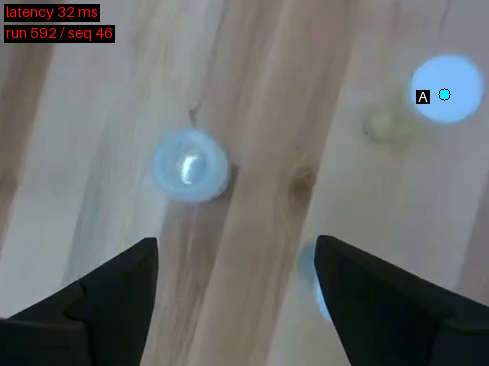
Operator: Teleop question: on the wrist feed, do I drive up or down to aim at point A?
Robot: up
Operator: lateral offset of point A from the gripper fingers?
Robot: 81 mm right
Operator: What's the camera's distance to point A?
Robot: 129 mm
